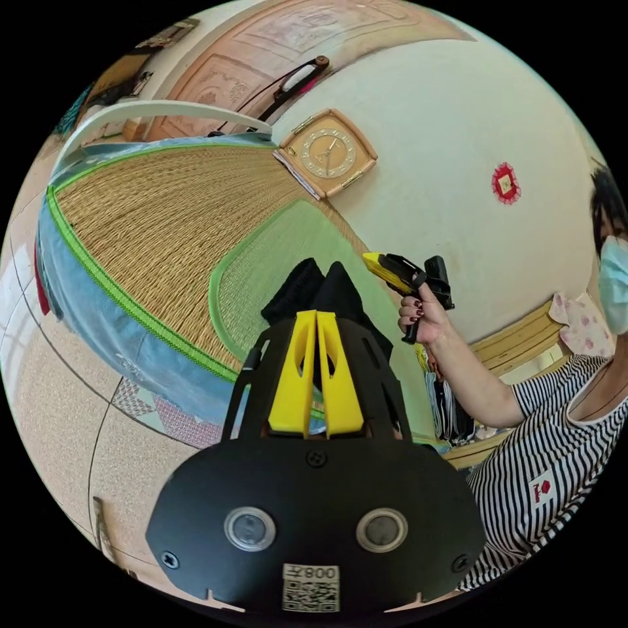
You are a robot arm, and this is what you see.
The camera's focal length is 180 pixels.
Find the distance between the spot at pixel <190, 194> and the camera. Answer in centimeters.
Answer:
About 25.5 centimeters.
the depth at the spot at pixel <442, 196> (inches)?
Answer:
About 30.3 inches.
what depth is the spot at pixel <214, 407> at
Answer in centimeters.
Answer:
About 26.3 centimeters.
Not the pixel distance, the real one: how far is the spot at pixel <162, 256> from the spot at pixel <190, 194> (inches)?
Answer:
About 6.7 inches.
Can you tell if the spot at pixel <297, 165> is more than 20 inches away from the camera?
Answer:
Yes.
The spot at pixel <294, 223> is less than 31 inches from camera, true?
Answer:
Yes.
